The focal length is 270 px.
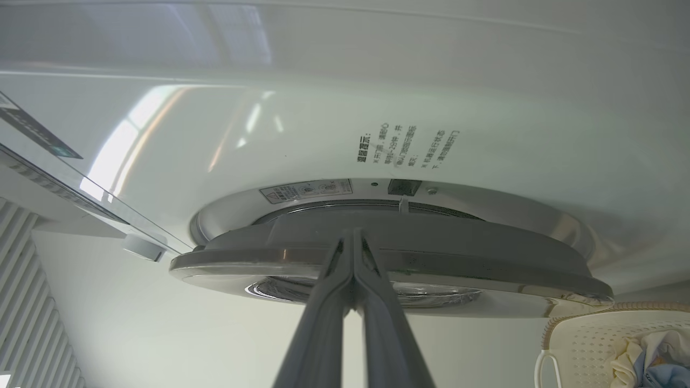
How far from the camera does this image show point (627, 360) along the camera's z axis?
0.383 meters

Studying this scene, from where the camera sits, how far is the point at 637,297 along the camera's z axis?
329 mm

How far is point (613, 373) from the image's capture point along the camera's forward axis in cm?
38.8

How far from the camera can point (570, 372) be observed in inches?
15.96

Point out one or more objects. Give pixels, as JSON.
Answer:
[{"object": "door", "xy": [457, 258]}]

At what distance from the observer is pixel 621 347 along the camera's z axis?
0.393m
